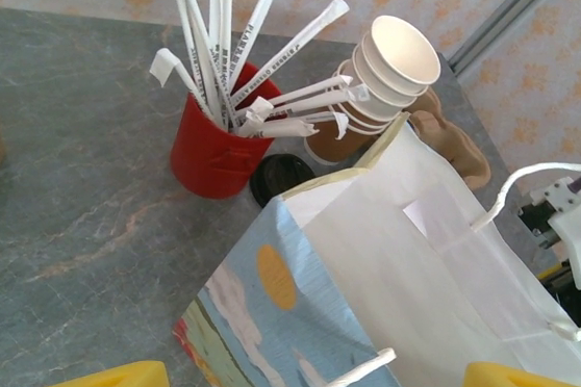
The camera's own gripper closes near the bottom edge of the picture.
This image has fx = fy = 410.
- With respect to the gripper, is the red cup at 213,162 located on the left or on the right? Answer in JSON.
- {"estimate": "left"}
